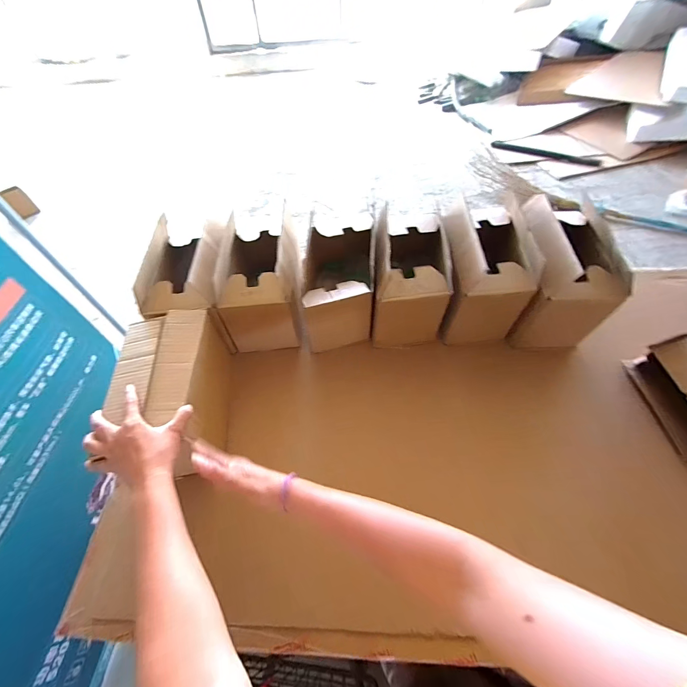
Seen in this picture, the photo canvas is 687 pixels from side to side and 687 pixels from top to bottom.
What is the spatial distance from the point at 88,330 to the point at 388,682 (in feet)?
4.165

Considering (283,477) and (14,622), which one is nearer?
(283,477)

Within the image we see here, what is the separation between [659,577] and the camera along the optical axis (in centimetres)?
63.5

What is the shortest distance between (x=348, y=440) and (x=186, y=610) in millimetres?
512

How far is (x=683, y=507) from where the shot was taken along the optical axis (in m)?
0.595

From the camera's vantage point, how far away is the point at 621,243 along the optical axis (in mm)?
1960

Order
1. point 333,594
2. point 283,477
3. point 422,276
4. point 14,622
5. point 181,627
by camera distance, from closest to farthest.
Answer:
point 181,627
point 283,477
point 333,594
point 422,276
point 14,622

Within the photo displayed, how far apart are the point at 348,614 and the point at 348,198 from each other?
2.356 metres

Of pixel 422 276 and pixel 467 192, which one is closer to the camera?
pixel 422 276

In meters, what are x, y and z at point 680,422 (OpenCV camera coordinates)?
(0.556, 0.129, 0.576)

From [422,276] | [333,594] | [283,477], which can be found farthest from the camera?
[422,276]

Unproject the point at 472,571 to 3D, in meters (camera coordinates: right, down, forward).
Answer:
(0.104, 0.185, 0.282)

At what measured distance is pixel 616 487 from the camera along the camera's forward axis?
661mm

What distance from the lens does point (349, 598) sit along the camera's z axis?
1.583 feet

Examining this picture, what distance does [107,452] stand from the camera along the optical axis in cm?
41.2

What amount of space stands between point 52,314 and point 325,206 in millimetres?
1915

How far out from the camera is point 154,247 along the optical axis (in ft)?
1.948

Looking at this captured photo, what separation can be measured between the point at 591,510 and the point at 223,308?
0.830 metres

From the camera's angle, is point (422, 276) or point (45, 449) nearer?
point (422, 276)

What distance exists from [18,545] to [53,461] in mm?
162

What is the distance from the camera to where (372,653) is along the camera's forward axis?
451 millimetres

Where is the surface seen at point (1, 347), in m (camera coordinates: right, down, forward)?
(-0.654, 0.005, 0.590)

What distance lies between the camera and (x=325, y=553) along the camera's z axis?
0.506 metres
